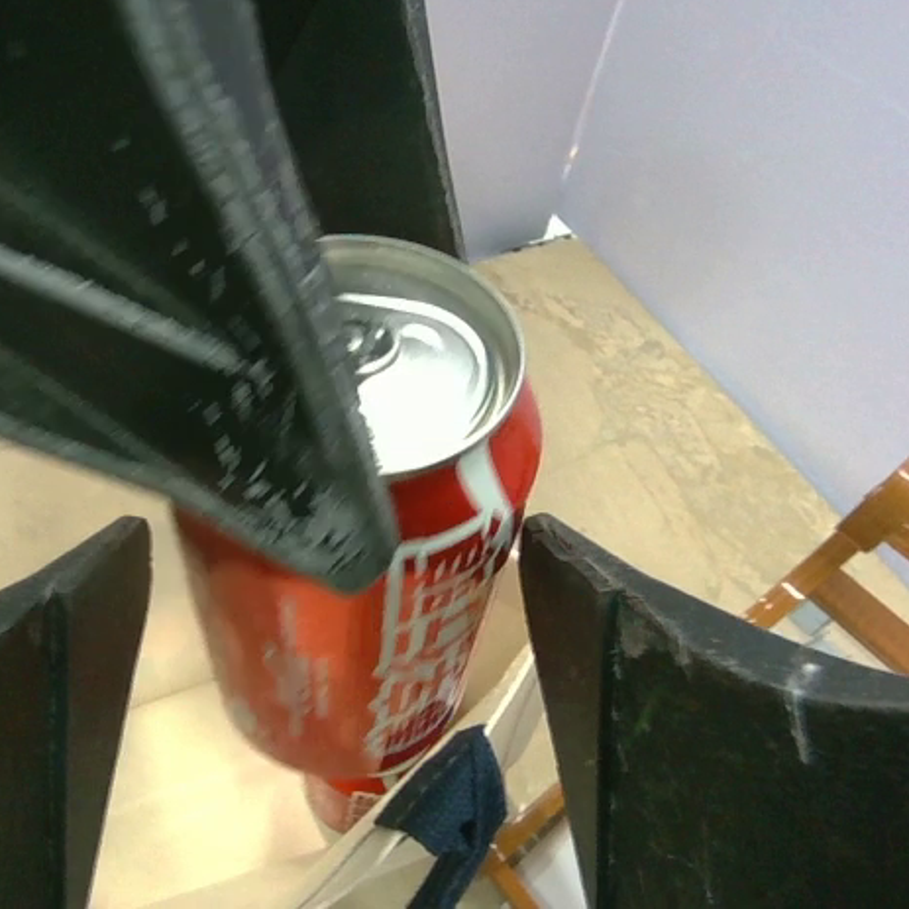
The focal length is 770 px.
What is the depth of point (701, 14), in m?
0.555
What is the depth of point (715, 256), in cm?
61.0
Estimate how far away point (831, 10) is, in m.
0.472
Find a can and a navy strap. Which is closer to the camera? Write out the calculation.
Can: pixel (342, 684), depth ≈ 13.4 cm
Navy strap: pixel (452, 805), depth ≈ 19.5 cm
Comparison: 13.4 < 19.5
Answer: can
